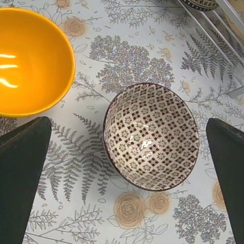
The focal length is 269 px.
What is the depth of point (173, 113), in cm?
32.6
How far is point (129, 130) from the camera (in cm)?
33.1
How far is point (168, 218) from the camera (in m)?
0.33
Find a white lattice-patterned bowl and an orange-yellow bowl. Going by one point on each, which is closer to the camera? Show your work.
White lattice-patterned bowl: at (151, 135), depth ≈ 34.0 cm
Orange-yellow bowl: at (12, 61), depth ≈ 28.9 cm
Depths: 28.9 < 34.0
Closer to the camera: orange-yellow bowl
